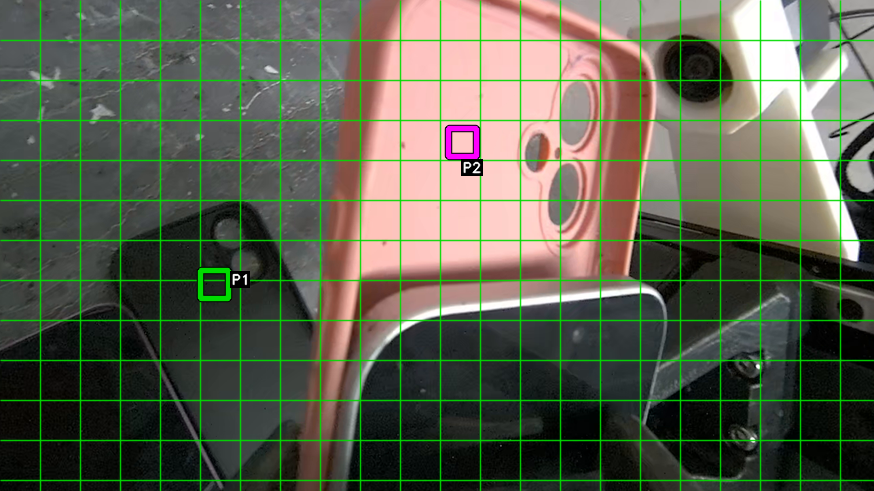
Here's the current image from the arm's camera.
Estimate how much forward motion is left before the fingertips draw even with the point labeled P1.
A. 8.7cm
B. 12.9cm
B

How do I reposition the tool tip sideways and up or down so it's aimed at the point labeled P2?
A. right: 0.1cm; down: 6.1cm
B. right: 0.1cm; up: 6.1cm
B

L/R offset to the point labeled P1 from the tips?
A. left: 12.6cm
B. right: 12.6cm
A

